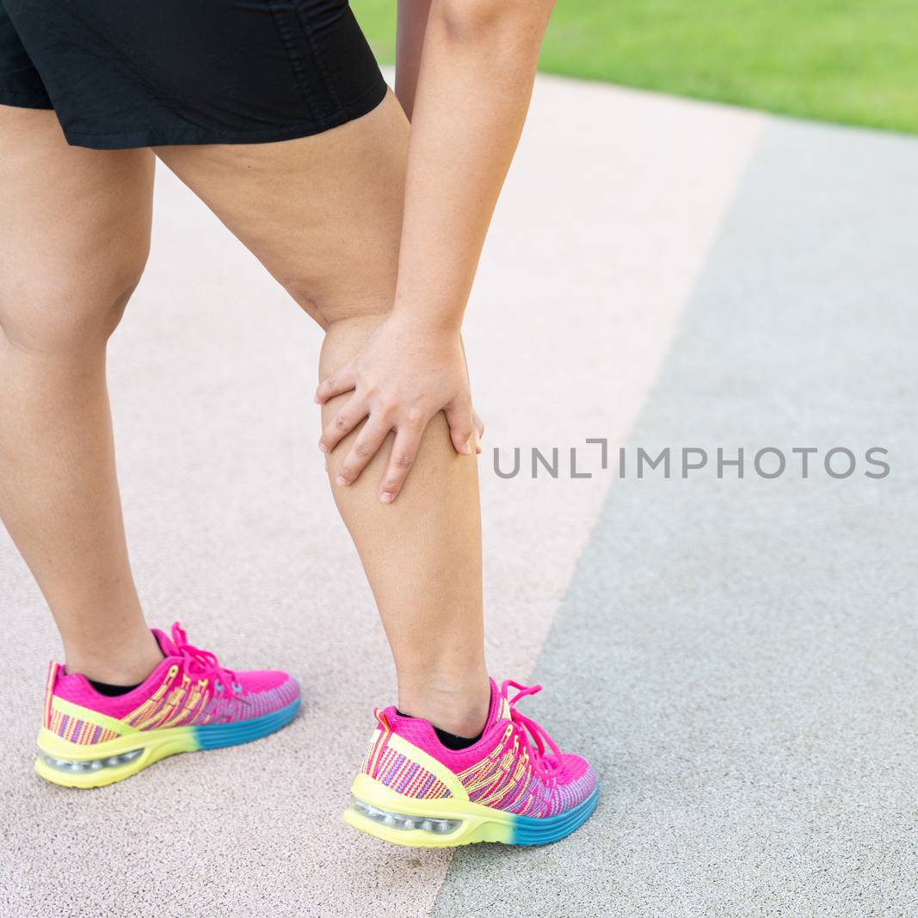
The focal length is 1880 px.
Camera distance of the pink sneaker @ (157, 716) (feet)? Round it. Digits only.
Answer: 6
